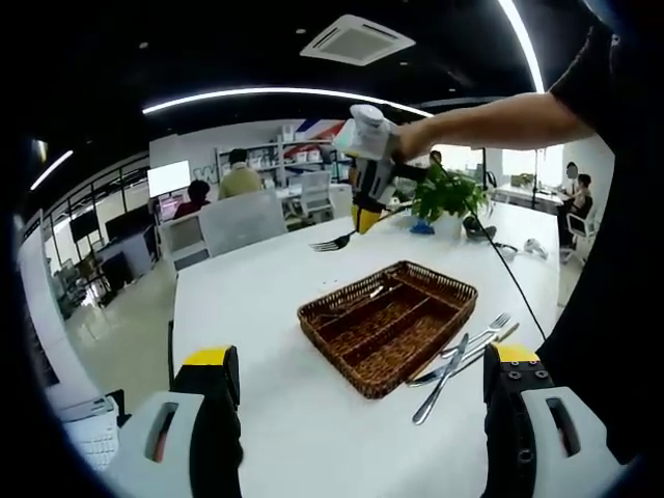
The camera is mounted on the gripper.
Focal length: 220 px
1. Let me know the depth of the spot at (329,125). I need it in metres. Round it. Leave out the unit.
5.0
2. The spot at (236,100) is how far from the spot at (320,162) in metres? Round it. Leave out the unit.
2.6
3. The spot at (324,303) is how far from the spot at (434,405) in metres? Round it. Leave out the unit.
0.3
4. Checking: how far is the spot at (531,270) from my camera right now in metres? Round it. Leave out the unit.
0.6
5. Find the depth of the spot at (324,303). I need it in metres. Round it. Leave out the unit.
0.5
